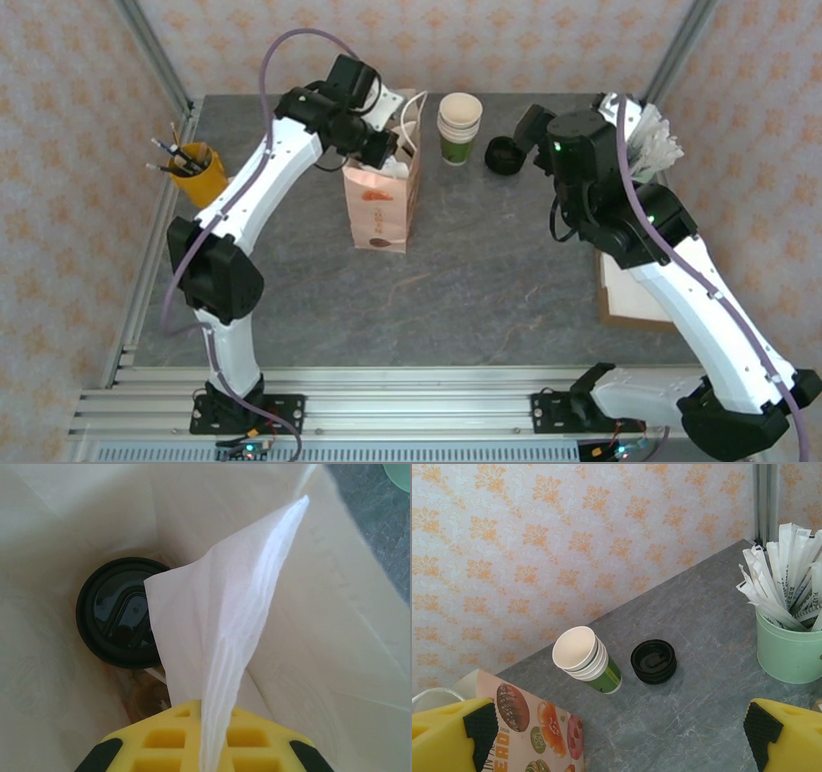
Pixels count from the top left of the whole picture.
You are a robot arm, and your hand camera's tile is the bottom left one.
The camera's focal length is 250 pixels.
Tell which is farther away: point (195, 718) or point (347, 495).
Point (347, 495)
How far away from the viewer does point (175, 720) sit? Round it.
7 cm
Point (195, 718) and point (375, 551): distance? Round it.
41 cm
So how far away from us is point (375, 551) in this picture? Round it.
37 cm
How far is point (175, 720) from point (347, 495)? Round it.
43 cm
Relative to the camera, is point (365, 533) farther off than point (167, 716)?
Yes
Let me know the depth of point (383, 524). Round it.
37 cm
